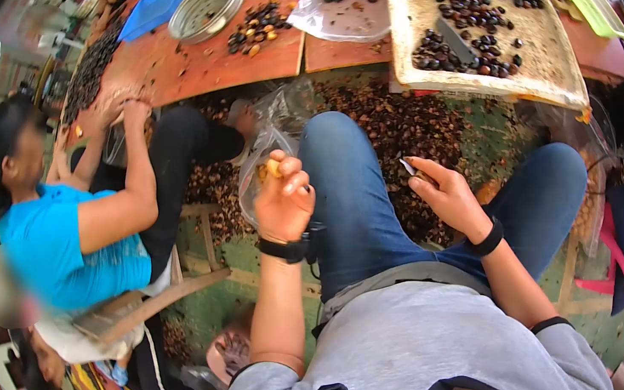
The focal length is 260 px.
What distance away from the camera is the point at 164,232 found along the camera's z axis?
595mm

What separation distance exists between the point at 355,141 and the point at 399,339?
336mm

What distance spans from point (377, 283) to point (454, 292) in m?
0.13

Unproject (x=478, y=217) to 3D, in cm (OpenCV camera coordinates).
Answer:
(21.9, 2.6, 29.4)

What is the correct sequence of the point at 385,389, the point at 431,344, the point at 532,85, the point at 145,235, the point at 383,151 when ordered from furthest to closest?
the point at 383,151
the point at 145,235
the point at 532,85
the point at 431,344
the point at 385,389

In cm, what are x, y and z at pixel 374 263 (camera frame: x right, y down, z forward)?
(10.7, 12.0, 43.5)

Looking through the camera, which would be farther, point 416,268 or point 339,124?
point 339,124

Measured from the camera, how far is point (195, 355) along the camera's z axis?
1.05m

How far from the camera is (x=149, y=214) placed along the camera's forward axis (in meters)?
0.46

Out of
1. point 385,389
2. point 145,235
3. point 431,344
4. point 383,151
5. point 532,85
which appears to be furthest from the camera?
point 383,151

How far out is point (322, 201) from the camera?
442mm

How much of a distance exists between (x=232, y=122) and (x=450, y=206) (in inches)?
32.51

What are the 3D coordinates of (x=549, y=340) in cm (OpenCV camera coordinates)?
(28.2, 17.1, 17.6)

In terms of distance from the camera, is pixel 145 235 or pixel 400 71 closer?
pixel 400 71

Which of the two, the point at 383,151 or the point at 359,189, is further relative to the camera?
the point at 383,151

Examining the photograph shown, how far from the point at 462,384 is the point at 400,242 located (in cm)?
31.8

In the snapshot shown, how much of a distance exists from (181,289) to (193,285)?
61 mm

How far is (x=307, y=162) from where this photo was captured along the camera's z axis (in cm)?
45.4

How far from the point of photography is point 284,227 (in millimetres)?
376

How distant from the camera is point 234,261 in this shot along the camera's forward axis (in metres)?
0.98

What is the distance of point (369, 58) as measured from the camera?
0.48 metres

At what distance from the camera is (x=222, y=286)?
0.99 meters

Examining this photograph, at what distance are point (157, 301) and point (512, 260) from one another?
0.87m
